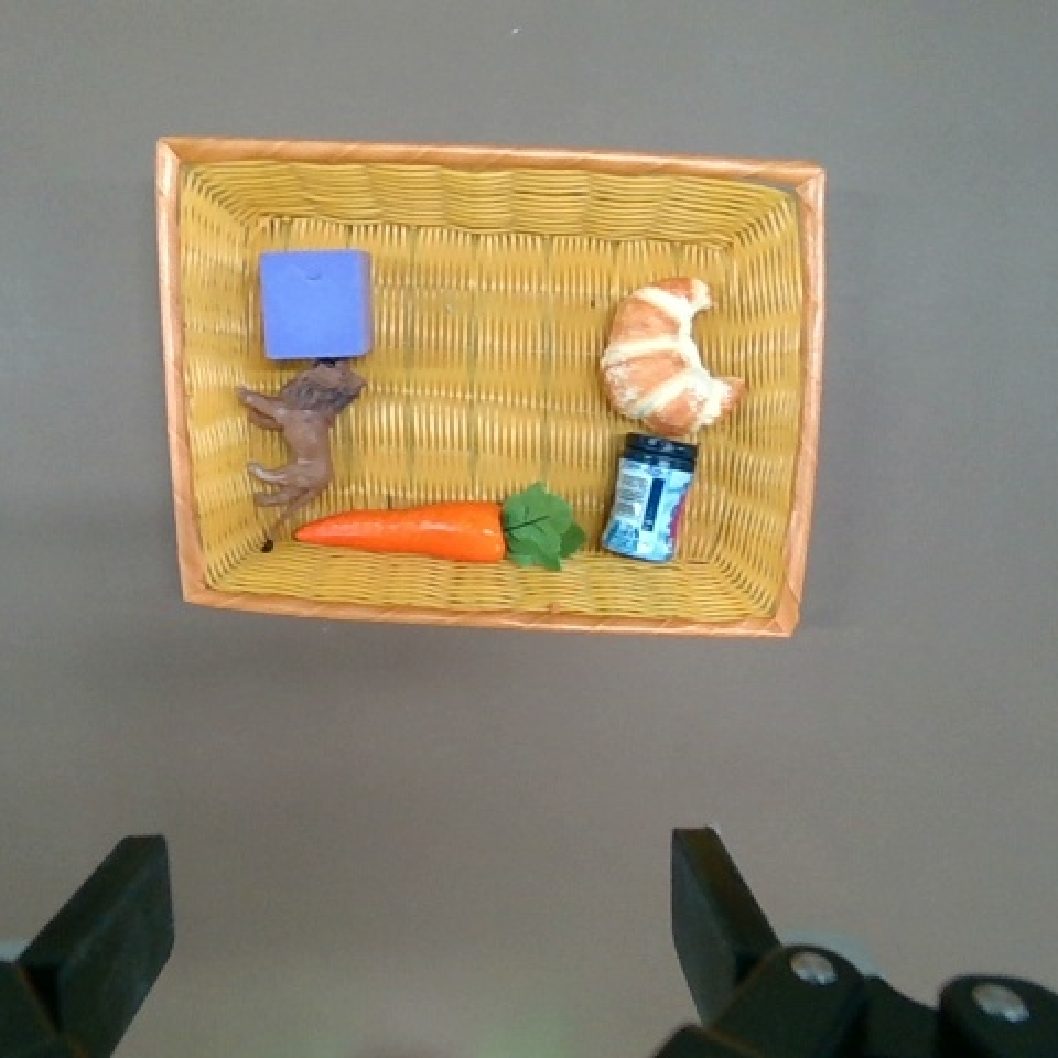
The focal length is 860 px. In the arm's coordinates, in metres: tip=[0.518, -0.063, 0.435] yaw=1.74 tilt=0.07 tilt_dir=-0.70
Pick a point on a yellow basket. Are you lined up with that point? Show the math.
Yellow basket: at (488, 157)
Going straight down, the gripper lands at: (489, 527)
Gap right in the picture ~ 0.003 m
Gap up in the picture ~ 0.220 m
Picture right, in the arm's axes = (cos(yaw), sin(yaw)) = (cos(1.74), sin(1.74)) = (-0.168, 0.986)
Picture up, in the arm's axes = (-sin(yaw), cos(yaw)) = (-0.986, -0.168)
Move = gap right * picture right + gap up * picture up = 0.003 * (-0.168, 0.986) + 0.220 * (-0.986, -0.168) = (-0.217, -0.034) m
Target = tip + move = (0.518, -0.063) + (-0.217, -0.034) = (0.301, -0.097) m
Distance to move = sqrt((-0.217)**2 + (-0.034)**2) = 0.220 m
Lined up (within 0.02 m)? 0.220 >= 0.02, so no
